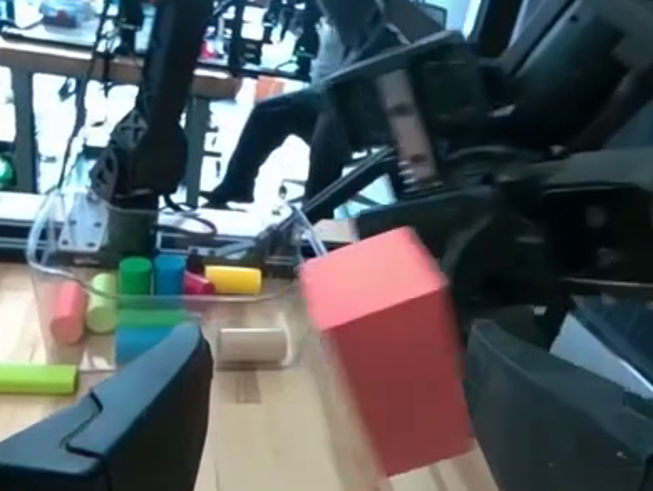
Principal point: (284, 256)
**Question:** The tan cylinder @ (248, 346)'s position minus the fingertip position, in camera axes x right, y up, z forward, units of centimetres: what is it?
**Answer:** -4.3, -6.2, 38.7

